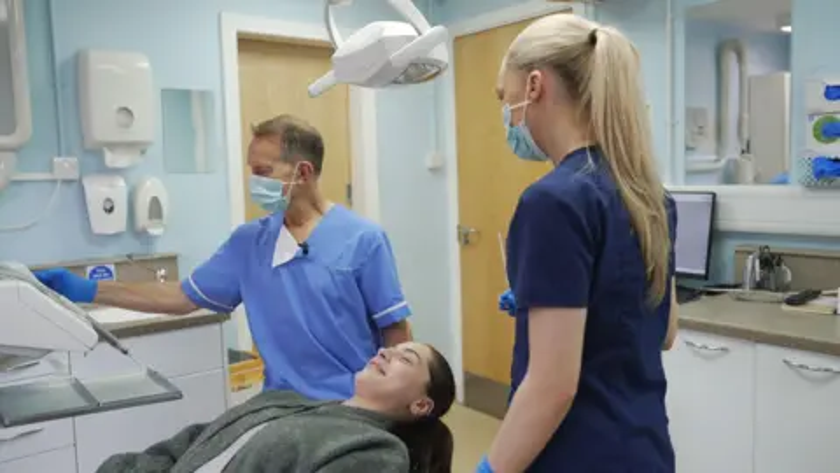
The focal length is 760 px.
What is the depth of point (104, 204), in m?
2.988
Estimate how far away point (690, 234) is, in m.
2.916
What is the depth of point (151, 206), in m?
3.092
